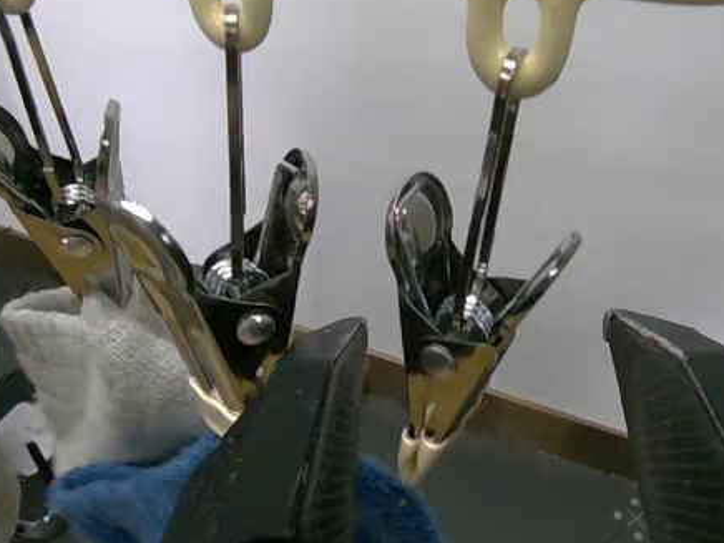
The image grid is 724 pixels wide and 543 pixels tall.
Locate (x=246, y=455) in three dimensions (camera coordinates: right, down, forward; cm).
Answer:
(-1.2, 2.0, 7.0)

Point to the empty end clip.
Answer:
(454, 349)

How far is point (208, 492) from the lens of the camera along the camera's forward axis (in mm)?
68

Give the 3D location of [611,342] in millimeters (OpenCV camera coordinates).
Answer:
(41, 12, 103)

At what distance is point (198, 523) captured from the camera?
0.212 ft

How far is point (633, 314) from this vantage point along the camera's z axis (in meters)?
0.100

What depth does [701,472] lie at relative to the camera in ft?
0.222

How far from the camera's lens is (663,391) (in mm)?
79

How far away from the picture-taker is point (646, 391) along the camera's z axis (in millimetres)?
84

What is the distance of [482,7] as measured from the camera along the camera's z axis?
13.5cm

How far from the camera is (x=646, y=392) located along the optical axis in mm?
84
